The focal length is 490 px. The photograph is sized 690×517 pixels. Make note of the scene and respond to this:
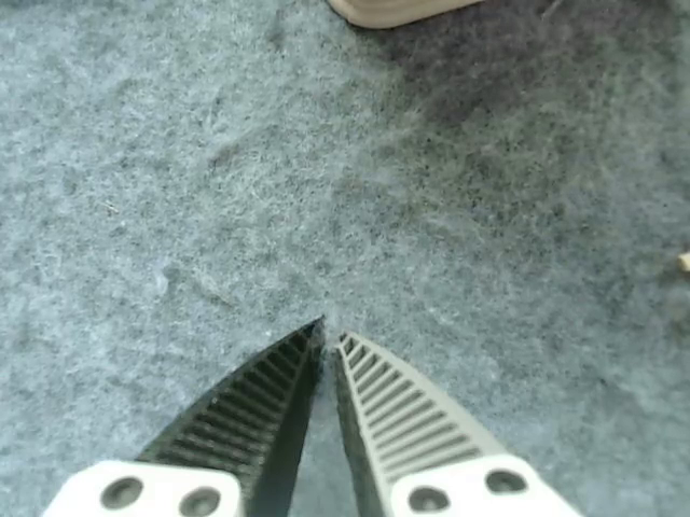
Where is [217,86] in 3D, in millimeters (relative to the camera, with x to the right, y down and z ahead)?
(-38, -52, 148)

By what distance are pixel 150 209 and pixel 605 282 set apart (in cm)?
12.9

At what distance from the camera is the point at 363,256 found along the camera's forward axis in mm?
136

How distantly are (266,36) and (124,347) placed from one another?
102mm

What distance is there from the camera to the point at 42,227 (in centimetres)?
15.1

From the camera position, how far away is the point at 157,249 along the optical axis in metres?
0.14

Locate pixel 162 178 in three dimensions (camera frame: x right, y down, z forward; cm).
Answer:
(-5.5, -2.4, 14.7)

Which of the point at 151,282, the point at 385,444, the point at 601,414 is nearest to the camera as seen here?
the point at 385,444

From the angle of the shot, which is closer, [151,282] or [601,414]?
[601,414]

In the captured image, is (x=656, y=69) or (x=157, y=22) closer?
(x=656, y=69)

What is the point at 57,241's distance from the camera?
0.15 m

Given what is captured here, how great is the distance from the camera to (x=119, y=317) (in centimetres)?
14.5

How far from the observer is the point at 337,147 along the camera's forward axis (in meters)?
0.14

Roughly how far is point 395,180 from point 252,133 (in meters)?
0.04

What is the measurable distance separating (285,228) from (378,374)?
0.176 ft

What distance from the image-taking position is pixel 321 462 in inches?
5.21

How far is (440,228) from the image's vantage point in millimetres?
134

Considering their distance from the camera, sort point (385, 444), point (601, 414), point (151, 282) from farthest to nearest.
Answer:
point (151, 282), point (601, 414), point (385, 444)

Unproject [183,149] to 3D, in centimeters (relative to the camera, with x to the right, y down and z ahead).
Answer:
(-4.8, -3.3, 14.7)

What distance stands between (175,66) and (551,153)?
11.4 centimetres

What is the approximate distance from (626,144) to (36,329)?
177 mm

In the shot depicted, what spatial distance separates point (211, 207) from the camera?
0.14m
